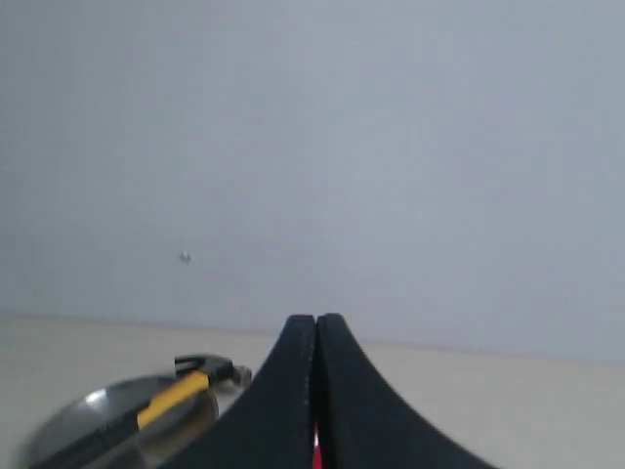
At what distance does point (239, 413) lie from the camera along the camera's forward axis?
2.95 inches

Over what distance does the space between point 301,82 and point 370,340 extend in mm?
395

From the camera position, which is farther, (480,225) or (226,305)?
(226,305)

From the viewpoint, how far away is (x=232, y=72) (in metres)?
0.676

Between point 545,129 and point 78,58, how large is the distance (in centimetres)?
66.7

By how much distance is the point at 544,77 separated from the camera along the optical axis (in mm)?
572

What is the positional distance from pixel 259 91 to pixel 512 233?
392mm

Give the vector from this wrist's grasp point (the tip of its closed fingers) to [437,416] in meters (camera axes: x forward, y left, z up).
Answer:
(0.446, -0.146, -0.199)

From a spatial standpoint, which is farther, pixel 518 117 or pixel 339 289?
pixel 339 289

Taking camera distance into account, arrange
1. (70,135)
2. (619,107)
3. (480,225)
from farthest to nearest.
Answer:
(70,135), (480,225), (619,107)

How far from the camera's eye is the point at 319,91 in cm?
65.0

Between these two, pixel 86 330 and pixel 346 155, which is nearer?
pixel 346 155

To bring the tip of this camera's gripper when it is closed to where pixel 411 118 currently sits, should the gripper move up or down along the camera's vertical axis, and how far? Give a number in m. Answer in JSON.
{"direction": "up", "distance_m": 0.162}

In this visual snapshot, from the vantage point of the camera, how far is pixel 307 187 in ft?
2.307

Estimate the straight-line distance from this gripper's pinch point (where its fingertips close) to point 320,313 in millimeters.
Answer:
642

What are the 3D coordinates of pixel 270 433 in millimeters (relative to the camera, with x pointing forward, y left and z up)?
(69, 6, -31)

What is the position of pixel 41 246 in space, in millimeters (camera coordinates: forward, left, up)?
(872, 484, -53)

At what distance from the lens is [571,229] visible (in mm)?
614

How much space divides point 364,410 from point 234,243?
2.317 feet

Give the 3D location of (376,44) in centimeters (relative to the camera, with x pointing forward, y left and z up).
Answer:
(60.8, -8.2, 21.7)

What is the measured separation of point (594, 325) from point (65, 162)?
82.5 centimetres

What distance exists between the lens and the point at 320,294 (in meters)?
0.742

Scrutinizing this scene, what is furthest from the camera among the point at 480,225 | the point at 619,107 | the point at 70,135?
the point at 70,135

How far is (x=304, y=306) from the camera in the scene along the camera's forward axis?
758 mm

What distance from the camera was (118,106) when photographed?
74.1 centimetres

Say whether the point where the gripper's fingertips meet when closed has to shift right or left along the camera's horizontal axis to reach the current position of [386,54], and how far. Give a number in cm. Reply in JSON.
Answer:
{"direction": "right", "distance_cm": 9.3}

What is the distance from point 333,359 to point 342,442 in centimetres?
2.6
